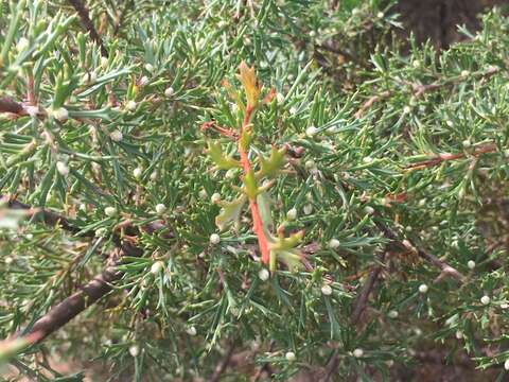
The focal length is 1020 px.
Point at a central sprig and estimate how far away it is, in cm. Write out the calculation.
Pixel: (252, 176)
Edge pixels: (240, 66), (274, 270)
Size in the image = √((274 − 240)² + (270 − 66)²) = 207 px
Real size ≈ 9.1 cm
Depth = focal length × real size / size in the image = 1020 × 9.1 / 207 = 44.8 cm
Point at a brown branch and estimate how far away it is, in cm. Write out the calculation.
Pixel: (81, 297)
Edge pixels: (16, 336), (139, 248)
Size in the image = √((139 − 16)² + (336 − 248)²) = 151 px
Real size ≈ 9.9 cm
Depth = focal length × real size / size in the image = 1020 × 9.9 / 151 = 66.9 cm
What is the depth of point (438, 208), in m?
0.685
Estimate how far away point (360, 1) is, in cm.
79.9
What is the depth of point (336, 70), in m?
0.817
